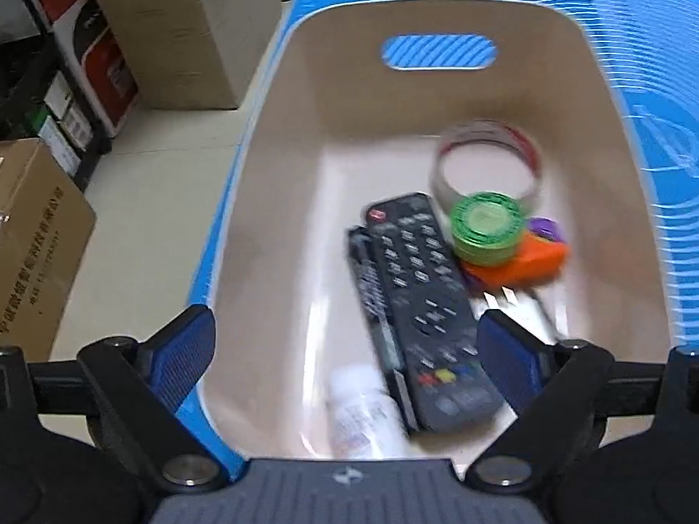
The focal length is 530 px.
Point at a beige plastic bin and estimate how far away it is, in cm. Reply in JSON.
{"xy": [278, 123], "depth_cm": 32.6}
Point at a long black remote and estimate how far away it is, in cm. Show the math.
Position in the image: (431, 319)
Edges: (393, 324), (466, 300)
Size in the image = sqrt((466 - 393)^2 + (324 - 300)^2) = 77 px
Actual size ≈ 4.6 cm
Depth = focal length * actual size / size in the image = 530 * 4.6 / 77 = 31.7 cm
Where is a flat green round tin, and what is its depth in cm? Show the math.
Position in the image: (484, 228)
Edges: (449, 229), (526, 229)
Size in the image = 526 - 449 = 77 px
Actual size ≈ 4.8 cm
Depth = focal length * actual size / size in the image = 530 * 4.8 / 77 = 33.0 cm
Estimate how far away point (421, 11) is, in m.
0.36
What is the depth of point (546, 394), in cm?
7.6
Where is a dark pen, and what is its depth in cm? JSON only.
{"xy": [370, 287], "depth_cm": 33.7}
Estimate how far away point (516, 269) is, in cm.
31.8
